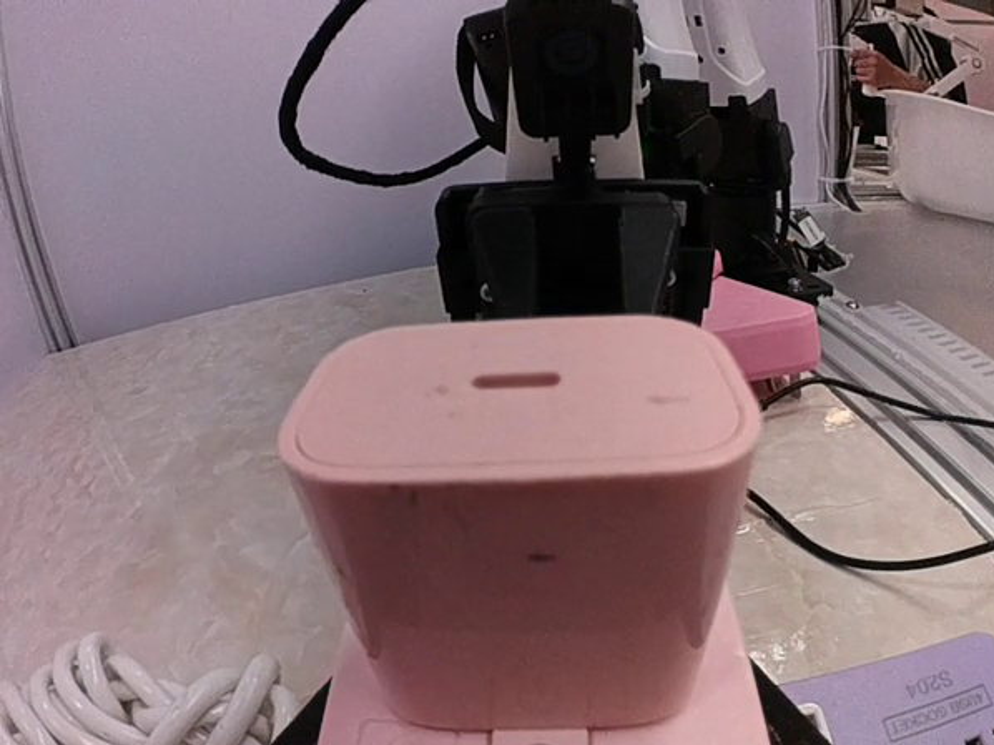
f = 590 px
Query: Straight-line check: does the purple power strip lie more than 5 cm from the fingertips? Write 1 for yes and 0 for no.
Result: 1
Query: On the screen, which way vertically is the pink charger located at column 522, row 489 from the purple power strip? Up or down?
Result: up
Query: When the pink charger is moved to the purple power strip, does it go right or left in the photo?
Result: right
